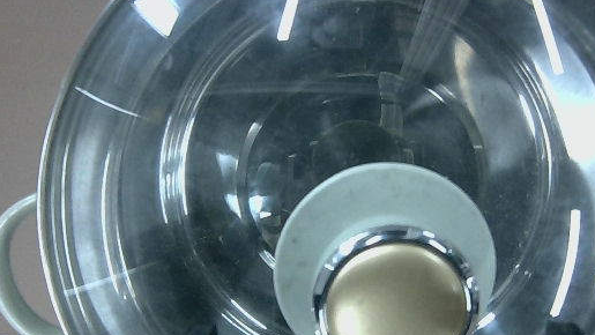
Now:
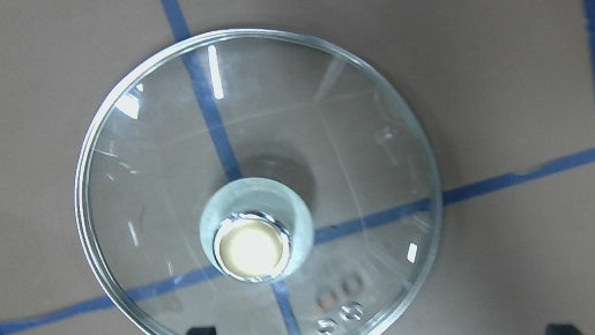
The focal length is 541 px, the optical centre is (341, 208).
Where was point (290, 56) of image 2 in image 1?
out of view
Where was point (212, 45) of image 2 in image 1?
out of view
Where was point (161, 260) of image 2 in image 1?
out of view
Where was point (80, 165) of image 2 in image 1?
out of view
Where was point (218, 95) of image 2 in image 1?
out of view
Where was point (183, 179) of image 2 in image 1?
out of view
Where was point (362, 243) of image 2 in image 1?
out of view
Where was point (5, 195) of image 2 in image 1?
out of view
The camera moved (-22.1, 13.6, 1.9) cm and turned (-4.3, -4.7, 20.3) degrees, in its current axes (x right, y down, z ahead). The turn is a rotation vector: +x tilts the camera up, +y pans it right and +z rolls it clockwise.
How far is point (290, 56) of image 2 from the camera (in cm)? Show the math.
In image 1: out of view, so can't triangulate
Depth by eye ≈ 32.6 cm
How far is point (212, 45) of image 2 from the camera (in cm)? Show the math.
In image 1: out of view, so can't triangulate
Depth by eye ≈ 32.2 cm
